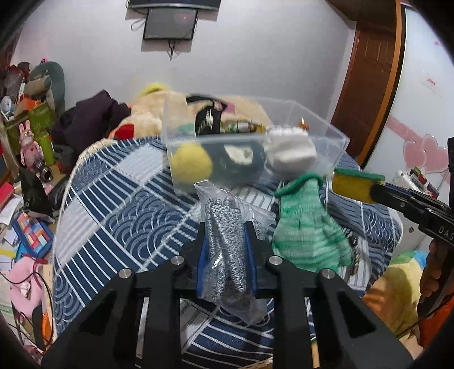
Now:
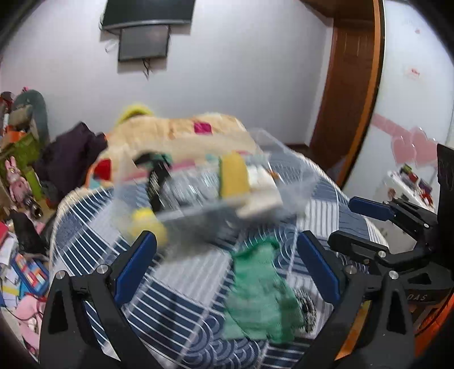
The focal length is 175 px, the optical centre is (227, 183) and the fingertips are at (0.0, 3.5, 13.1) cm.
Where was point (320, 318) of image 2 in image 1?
[364, 267]
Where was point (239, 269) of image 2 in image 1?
[286, 205]
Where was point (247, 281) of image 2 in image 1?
[297, 211]
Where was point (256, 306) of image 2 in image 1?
[309, 237]
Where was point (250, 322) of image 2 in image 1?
[302, 256]
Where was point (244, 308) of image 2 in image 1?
[297, 239]
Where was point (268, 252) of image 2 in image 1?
[316, 187]
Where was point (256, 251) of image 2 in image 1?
[304, 185]
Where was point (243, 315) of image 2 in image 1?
[295, 247]
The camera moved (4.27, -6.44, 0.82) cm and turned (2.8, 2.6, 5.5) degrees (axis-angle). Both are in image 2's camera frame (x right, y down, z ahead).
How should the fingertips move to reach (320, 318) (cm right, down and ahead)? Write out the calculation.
In image 1: (364, 267)
Lens distortion: too large to triangulate
Depth by eye: about 13.0 cm
Right of the camera: about 10.4 cm
Down from the camera: about 15.1 cm
From the fingertips = (right, down, depth) - fingertips = (10.4, 15.1, 13.0) - (0.0, 3.5, 13.1) = (10.4, 11.6, -0.1) cm
If I closed now, would that point be between the fingertips? no
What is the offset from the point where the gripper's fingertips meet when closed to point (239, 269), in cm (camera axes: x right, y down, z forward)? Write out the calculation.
In image 1: (286, 205)
Lens distortion: too large to triangulate
Depth by eye: about 16.7 cm
Right of the camera: about 1.3 cm
Down from the camera: about 8.9 cm
From the fingertips = (right, down, depth) - fingertips = (1.3, 8.9, 16.7) - (0.0, 3.5, 13.1) = (1.3, 5.4, 3.6) cm
If I closed now, would that point be between the fingertips? no
